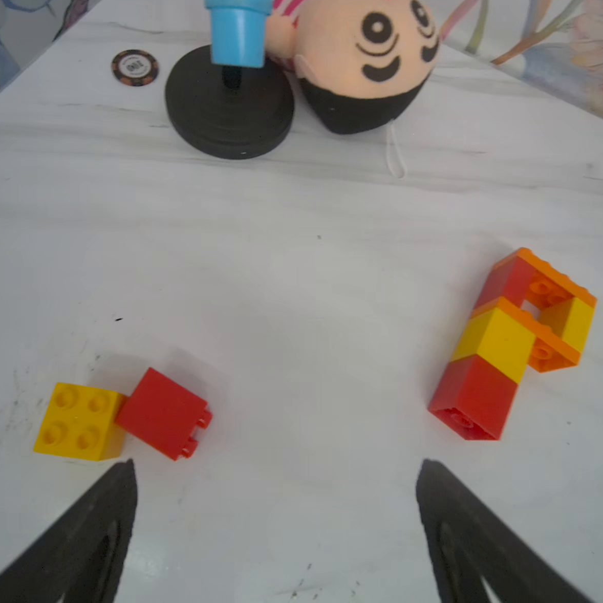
On which side, left or right, of the fingers is the yellow brick @ (80,431)? left
After a 20 centimetres push forward along its pointing axis, is the end effector still shy of the red lego brick @ (162,414)? Write 1 for yes and 0 for no. 0
I'm trying to aim at the plush doll @ (356,41) — tell me the sideways and up/down shift. 5.4 centimetres right, then 12.3 centimetres up
How far away from the viewer does the plush doll @ (356,41) sit? 24.0 centimetres
How far must I translate sideways so my jaws align with the red lego brick @ (162,414)? 6.3 centimetres left
gripper pushed 14 centimetres where it points... still short of the yellow brick @ (80,431)? Write 1 for yes and 0 for no. 0
